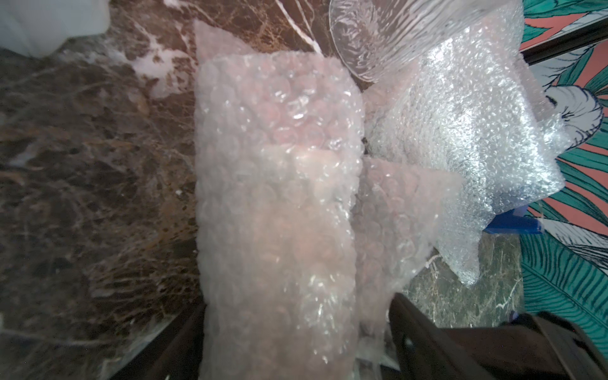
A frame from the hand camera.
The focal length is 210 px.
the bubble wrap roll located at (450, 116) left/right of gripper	right
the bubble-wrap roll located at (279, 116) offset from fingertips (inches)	0.3 to the left; 2.9 up; 0.6 forward
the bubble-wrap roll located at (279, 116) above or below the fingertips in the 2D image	above
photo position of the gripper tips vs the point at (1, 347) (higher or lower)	higher
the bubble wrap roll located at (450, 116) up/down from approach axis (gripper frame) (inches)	1.5 up
